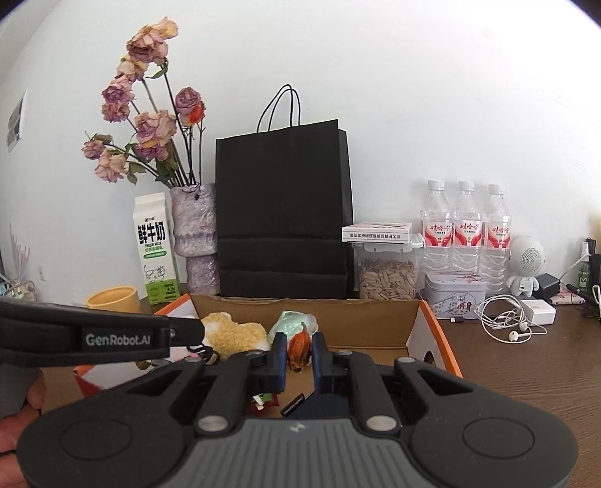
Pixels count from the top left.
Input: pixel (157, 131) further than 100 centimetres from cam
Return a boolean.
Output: false
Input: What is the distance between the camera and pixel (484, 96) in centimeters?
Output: 44.5 centimetres
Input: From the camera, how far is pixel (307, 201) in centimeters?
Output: 48.5 centimetres
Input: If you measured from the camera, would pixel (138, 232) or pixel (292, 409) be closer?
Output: pixel (292, 409)
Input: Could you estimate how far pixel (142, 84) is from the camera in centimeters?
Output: 66.6 centimetres
